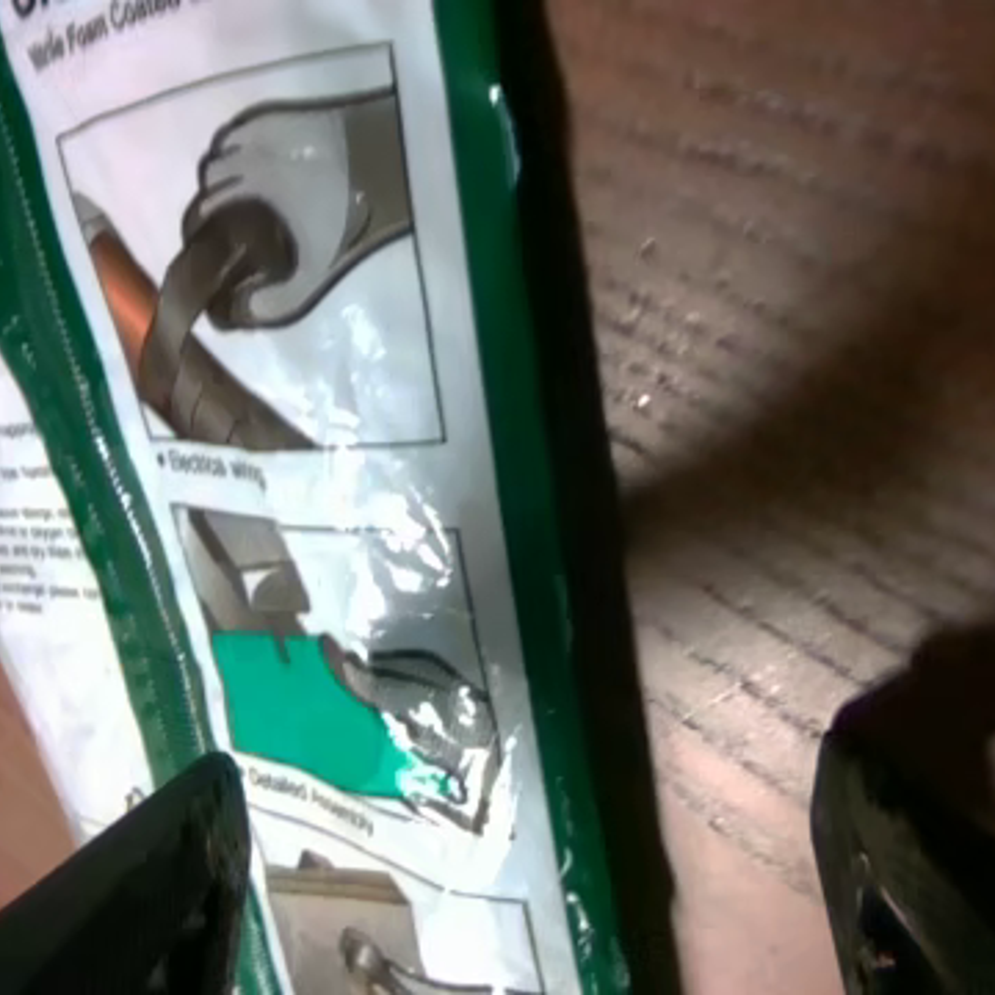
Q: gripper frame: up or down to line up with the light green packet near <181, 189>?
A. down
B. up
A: B
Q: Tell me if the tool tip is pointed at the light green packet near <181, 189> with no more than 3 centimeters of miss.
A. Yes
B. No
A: B
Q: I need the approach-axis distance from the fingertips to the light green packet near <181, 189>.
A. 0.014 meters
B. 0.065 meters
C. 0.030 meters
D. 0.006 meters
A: C
